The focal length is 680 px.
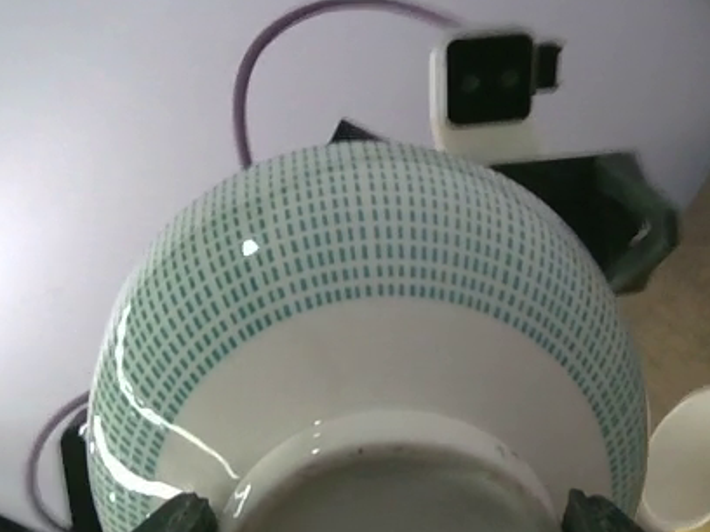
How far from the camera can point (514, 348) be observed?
3.87 inches

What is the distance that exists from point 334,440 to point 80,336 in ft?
2.708

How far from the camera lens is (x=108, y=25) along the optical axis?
741 mm

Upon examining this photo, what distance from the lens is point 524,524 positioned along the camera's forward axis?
0.084 meters

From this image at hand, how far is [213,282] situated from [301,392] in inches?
0.87

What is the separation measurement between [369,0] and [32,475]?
2.376ft

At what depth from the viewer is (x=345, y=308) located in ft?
0.316

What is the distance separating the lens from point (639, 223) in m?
0.254

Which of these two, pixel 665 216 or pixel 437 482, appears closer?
pixel 437 482

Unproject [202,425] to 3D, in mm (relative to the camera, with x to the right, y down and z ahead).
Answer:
(-22, 23, 98)

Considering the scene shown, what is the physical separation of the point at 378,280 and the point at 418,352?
0.012 metres

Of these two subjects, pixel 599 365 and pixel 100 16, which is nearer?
pixel 599 365

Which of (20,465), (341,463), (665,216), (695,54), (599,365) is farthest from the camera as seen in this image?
(20,465)

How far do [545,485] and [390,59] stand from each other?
68.8cm

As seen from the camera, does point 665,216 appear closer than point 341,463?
No

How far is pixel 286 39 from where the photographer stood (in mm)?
736

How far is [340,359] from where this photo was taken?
0.094 meters

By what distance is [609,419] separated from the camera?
0.107 meters

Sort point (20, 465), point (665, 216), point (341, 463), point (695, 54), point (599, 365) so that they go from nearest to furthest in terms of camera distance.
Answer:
point (341, 463) → point (599, 365) → point (665, 216) → point (695, 54) → point (20, 465)

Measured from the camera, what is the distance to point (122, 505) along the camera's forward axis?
0.109 meters

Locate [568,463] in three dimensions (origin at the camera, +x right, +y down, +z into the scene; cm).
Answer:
(3.2, 3.0, 10.0)

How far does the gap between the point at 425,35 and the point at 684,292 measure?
0.372m

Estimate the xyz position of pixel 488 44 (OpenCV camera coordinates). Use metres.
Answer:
(0.060, -0.099, 0.305)
